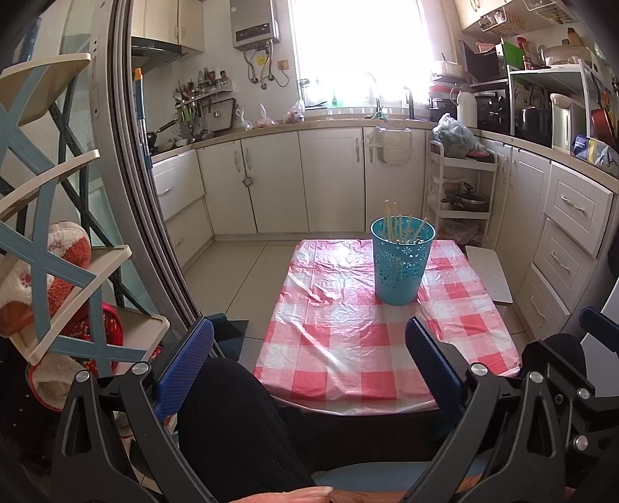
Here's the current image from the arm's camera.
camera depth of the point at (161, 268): 44.5 centimeters
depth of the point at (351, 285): 55.2 centimeters
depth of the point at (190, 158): 132.2 centimeters
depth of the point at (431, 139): 111.8 centimeters
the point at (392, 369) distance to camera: 34.4 centimeters
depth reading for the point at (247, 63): 142.6 centimeters
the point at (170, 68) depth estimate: 137.6 centimeters
